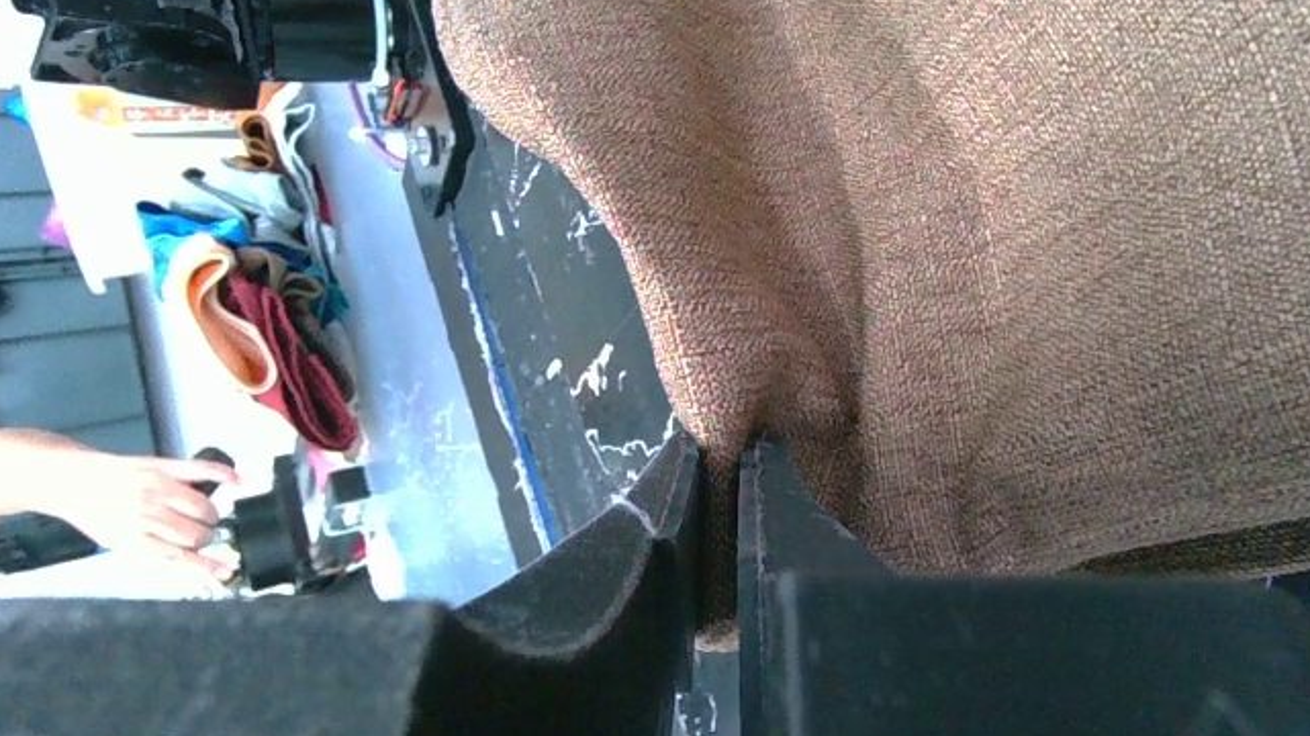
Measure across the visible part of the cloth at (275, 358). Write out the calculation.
Real size: about 14.6 cm
Edges: (224, 282), (339, 451)
Apparent size = sqrt((339 - 224)^2 + (451 - 282)^2) = 204 px
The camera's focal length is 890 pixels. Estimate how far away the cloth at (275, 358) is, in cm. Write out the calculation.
Depth = focal length * real size / apparent size = 890 * 14.6 / 204 = 63.7 cm
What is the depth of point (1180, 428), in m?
0.127
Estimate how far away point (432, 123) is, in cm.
41.0
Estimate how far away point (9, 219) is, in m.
2.070
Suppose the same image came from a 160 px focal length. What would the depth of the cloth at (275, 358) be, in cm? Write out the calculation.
Depth = focal length * real size / apparent size = 160 * 14.6 / 204 = 11.5 cm
